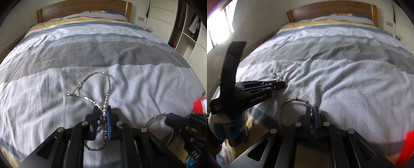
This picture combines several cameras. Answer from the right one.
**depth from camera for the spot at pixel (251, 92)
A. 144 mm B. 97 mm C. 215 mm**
B

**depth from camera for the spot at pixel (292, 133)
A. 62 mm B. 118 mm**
A

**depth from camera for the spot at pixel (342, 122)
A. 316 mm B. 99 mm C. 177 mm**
B

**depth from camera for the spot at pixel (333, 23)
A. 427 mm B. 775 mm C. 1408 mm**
B

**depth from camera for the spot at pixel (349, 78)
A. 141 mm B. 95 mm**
A

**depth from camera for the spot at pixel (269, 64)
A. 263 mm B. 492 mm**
A

